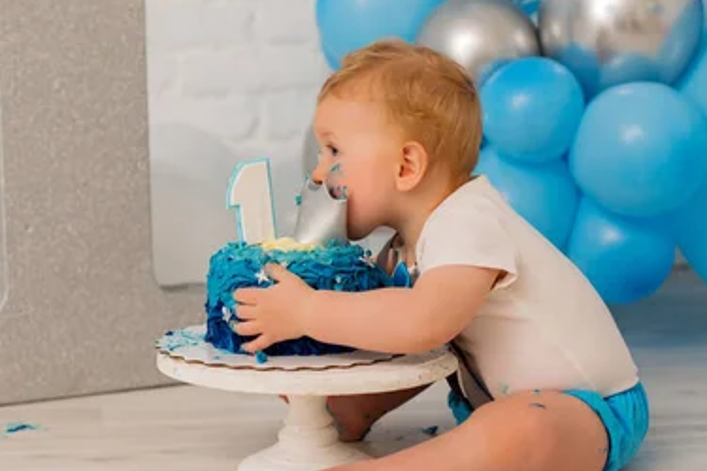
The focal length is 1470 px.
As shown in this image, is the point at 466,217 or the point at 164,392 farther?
the point at 164,392

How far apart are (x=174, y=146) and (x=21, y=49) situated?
1.90ft

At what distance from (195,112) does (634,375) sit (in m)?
1.59

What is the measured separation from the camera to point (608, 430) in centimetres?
169

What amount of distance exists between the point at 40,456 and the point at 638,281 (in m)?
1.00

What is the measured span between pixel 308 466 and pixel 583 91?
884 millimetres

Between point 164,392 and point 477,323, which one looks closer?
point 477,323

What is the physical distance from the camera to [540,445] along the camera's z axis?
1.62m

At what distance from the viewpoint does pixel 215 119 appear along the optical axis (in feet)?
10.4

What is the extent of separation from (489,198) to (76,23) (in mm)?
751

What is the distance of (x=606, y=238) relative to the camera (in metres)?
2.31

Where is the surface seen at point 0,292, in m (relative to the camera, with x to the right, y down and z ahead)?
(-0.51, 0.08, 2.11)

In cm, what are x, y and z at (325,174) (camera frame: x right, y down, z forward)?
(-3, -7, 173)

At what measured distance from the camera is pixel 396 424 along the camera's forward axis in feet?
6.59

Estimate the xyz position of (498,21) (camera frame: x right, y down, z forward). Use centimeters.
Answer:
(23, -33, 228)

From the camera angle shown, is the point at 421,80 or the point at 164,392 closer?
the point at 421,80

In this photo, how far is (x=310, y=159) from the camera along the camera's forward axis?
2486 mm

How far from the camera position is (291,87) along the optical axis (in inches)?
126

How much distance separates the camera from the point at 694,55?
234cm

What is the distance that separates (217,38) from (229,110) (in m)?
0.16

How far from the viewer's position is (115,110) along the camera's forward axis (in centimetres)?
218
